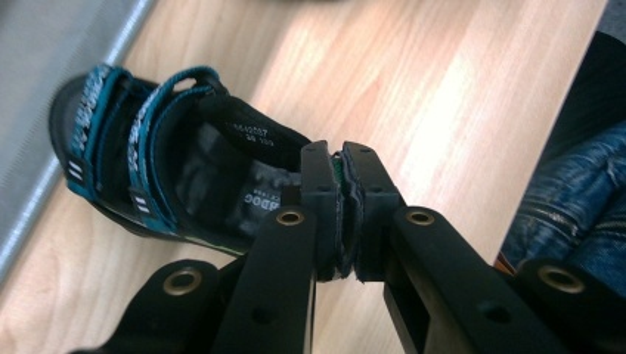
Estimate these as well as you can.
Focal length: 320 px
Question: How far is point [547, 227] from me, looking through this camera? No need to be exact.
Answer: Relative to the camera, point [547, 227] sits at a depth of 23 centimeters.

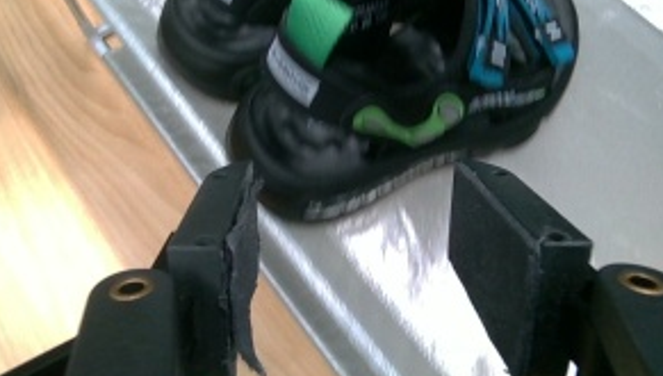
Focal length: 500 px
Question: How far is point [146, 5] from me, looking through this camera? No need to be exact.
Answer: Relative to the camera, point [146, 5] sits at a depth of 26 centimeters.

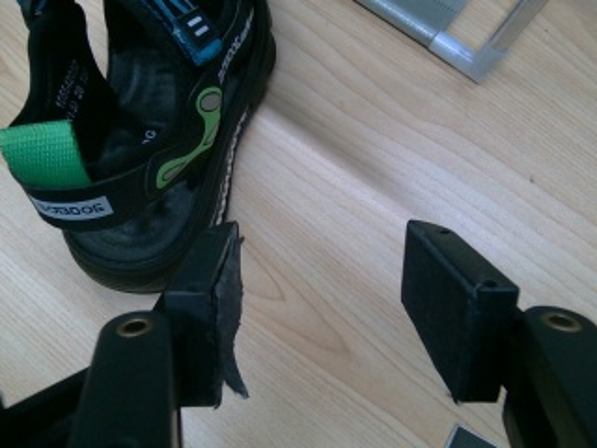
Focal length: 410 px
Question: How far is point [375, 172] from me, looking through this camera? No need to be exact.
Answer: Relative to the camera, point [375, 172] sits at a depth of 21 centimeters.

